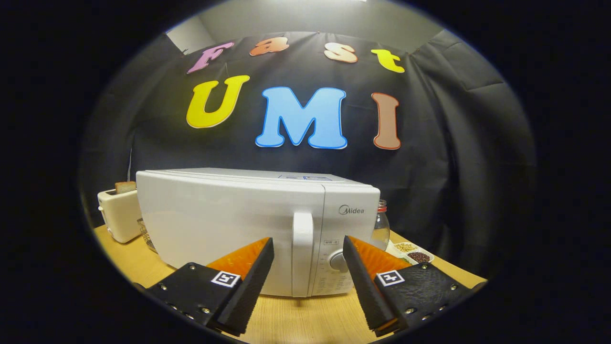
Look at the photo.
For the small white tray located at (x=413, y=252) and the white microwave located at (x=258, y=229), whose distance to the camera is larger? The small white tray.
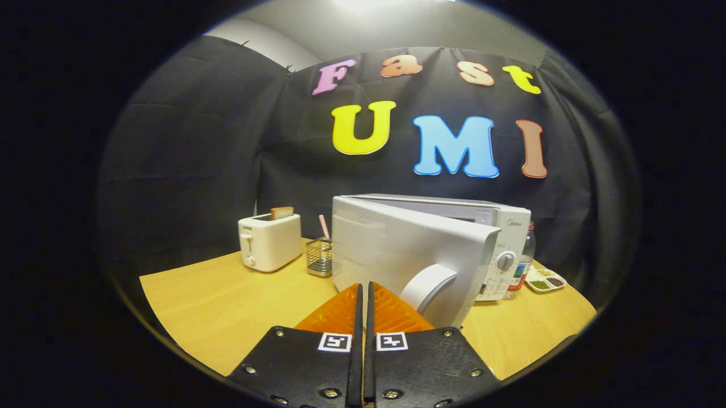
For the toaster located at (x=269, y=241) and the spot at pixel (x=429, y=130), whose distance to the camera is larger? The spot at pixel (x=429, y=130).
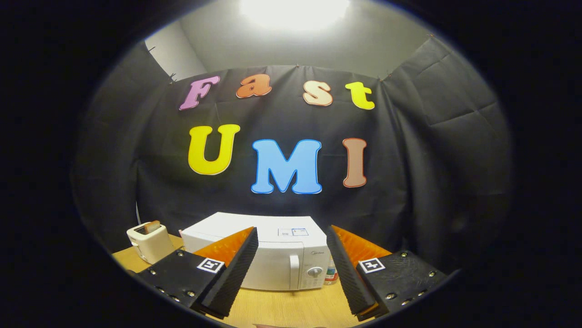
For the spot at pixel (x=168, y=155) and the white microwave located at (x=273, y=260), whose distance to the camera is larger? The spot at pixel (x=168, y=155).
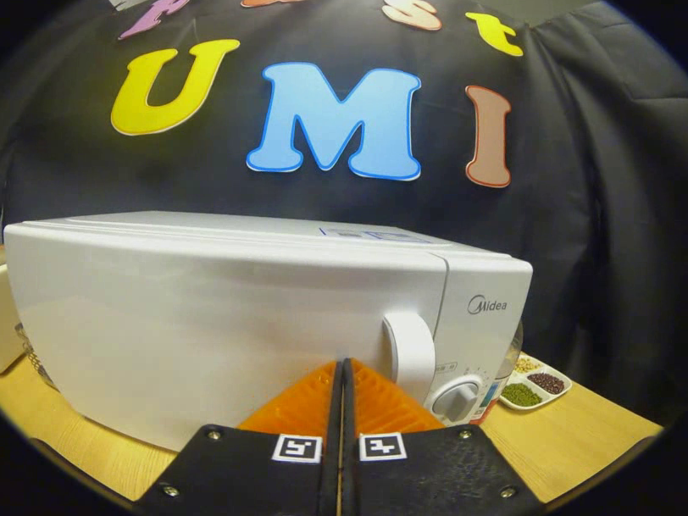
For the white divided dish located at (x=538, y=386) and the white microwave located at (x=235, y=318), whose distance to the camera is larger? The white divided dish.
